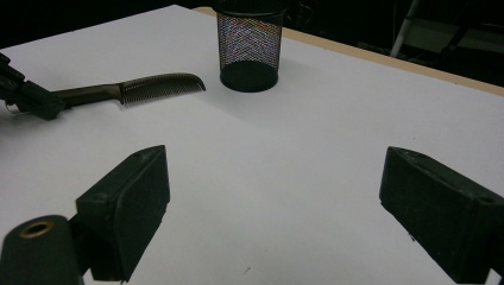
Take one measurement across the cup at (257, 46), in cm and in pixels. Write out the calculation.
True span ≈ 7.5 cm
Edges: (219, 46), (279, 46)
Apparent span = 279 - 219 = 60 px
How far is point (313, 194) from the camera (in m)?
0.226
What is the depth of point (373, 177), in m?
0.241
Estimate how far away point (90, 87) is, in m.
0.317
